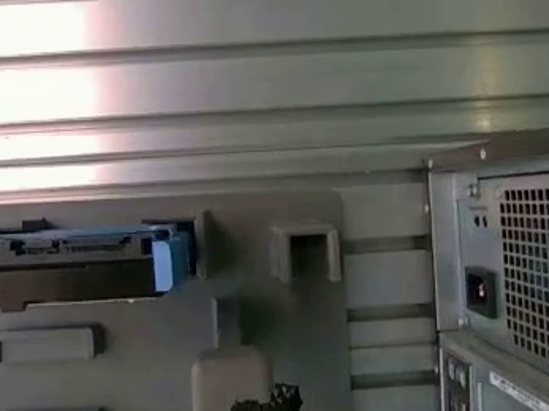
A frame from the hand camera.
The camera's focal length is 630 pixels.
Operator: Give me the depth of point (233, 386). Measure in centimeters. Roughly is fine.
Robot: 22
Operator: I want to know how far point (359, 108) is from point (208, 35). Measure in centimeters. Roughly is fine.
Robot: 10
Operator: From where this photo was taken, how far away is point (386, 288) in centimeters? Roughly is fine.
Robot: 38
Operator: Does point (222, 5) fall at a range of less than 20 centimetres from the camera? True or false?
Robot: false
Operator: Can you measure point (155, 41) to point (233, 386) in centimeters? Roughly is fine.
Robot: 22
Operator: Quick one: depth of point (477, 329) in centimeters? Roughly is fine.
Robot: 34
